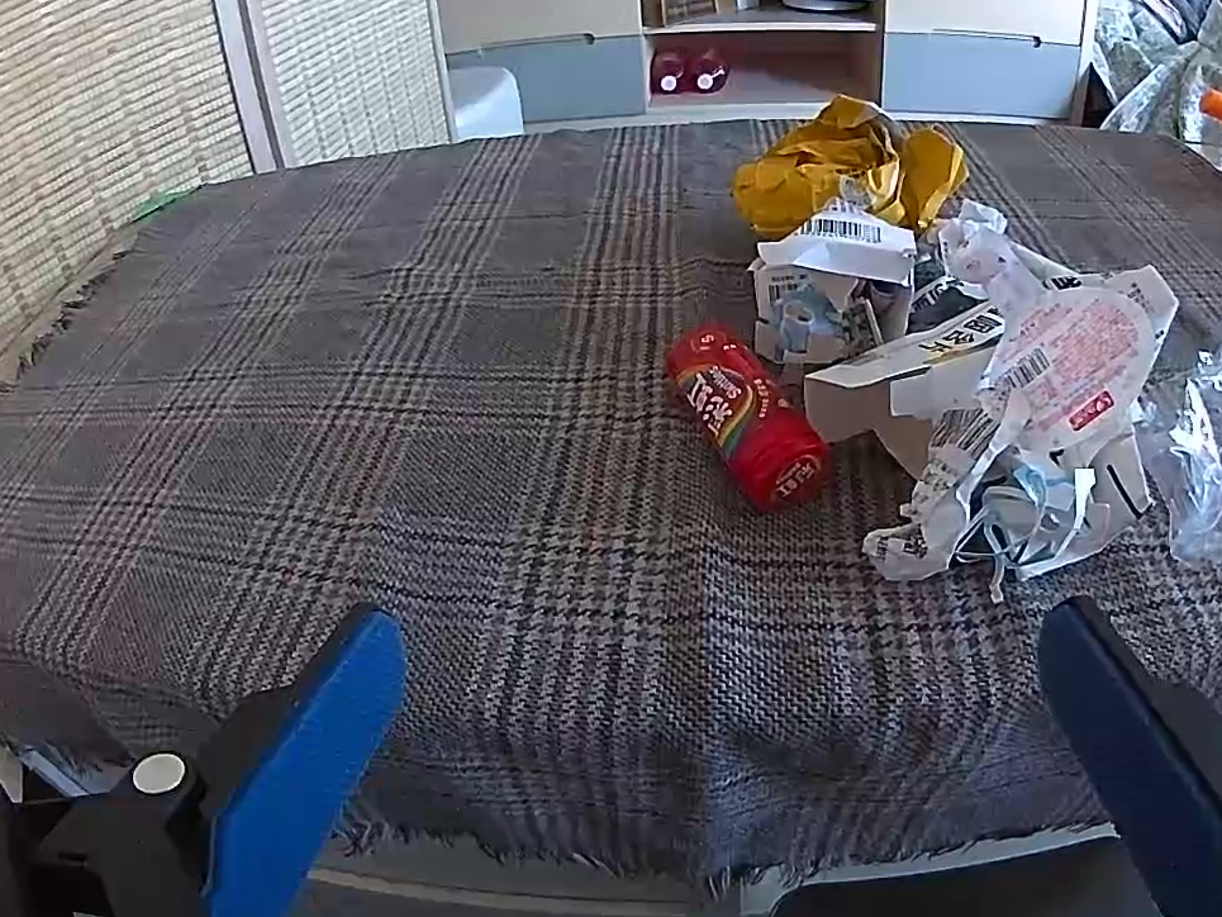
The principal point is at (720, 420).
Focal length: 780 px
Please provide the camera-relative position of the red tube as an (x, y, z) triple in centimetres, using the convention x right, y down, z forward.
Answer: (0.7, 1.0, 30.0)
What is the position of the crumpled yellow wrapper in centimetres, measured from the camera along the axes x right, y down, z forward?
Answer: (5.8, -10.9, 38.7)
